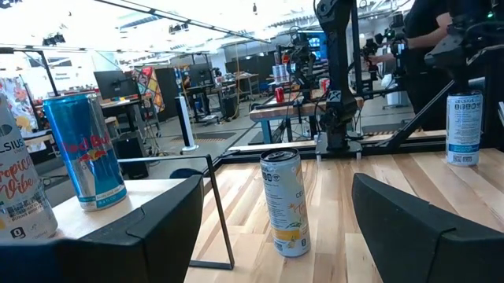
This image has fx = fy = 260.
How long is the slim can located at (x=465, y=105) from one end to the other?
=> 16.2 cm
